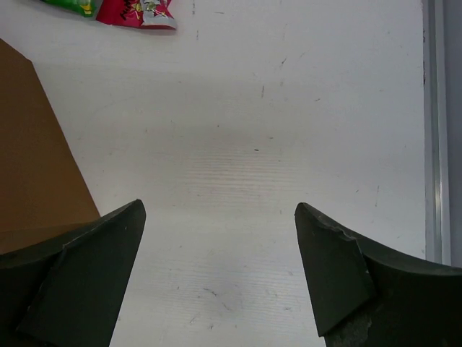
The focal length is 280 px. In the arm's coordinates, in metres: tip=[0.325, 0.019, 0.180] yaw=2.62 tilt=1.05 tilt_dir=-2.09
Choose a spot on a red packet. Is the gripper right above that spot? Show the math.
Red packet: pixel (137, 14)
Going straight down, the gripper lands at: (227, 216)
Gap right in the picture ≈ -0.106 m
Gap up in the picture ≈ 0.230 m
Picture right, in the arm's axes = (cos(yaw), sin(yaw)) = (cos(2.62), sin(2.62)) = (-0.867, 0.498)
Picture up, in the arm's axes = (-sin(yaw), cos(yaw)) = (-0.498, -0.867)
Move = gap right × picture right + gap up × picture up = -0.106 × (-0.867, 0.498) + 0.230 × (-0.498, -0.867) = (-0.023, -0.252) m
Target = tip + move = (0.325, 0.019) + (-0.023, -0.252) = (0.302, -0.233) m
Distance to move = √((-0.023)² + (-0.252)²) = 0.253 m
Lined up (within 0.02 m)? 0.253 ≥ 0.02, so no
